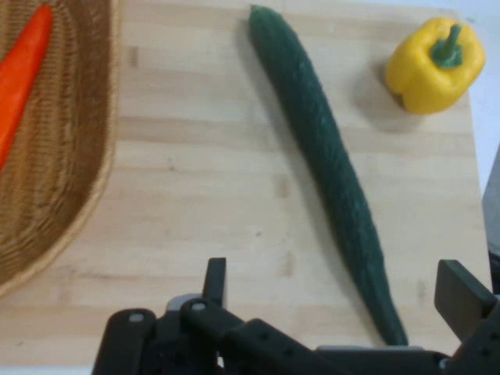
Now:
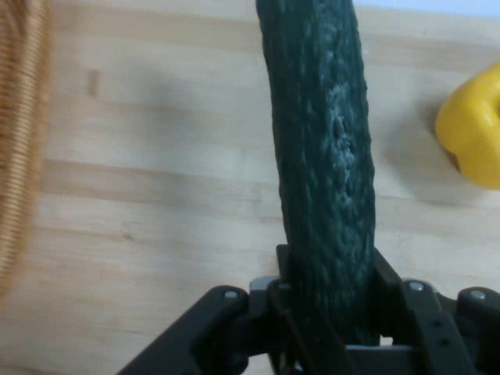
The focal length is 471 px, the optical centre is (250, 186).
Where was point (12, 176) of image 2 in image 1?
[110, 108]
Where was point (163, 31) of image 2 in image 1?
[182, 18]
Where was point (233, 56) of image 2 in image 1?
[236, 34]
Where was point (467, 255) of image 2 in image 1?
[415, 164]
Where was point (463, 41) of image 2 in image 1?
[395, 21]
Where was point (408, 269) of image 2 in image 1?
[376, 176]
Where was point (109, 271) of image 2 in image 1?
[160, 195]
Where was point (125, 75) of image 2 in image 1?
[156, 50]
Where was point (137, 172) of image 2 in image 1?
[174, 121]
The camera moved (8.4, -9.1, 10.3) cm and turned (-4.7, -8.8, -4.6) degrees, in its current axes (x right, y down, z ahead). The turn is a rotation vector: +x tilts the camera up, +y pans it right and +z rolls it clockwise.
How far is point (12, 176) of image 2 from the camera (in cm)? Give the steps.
Match in image 1: (110, 108)
Lens distortion: small
Without the rotation = (110, 108) rotated by (4.7, 8.8, 4.6) degrees = (192, 63)
Parallax in x = 192 - 12 = 180 px
Pixels from centre = 192 - 250 = -58 px
Depth = (focal length · move right - pixels from centre · move ahead) / parallax = (471 · 8.4 - (-58) · 10.3) / 180 = (3956.4 - (-597.4)) / 180 = 4553.8 / 180 = 25.3 cm
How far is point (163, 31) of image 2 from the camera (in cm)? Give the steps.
Match in image 1: (182, 18)
Lens distortion: small
Without the rotation = (182, 18) rotated by (4.7, 8.8, 4.6) degrees = (269, -28)
Parallax in x = 269 - 163 = 106 px
Pixels from centre = 269 - 250 = 19 px
Depth = (focal length · move right - pixels from centre · move ahead) / parallax = (471 · 8.4 - 19 · 10.3) / 106 = (3956.4 - 195.7) / 106 = 3760.7 / 106 = 35.5 cm
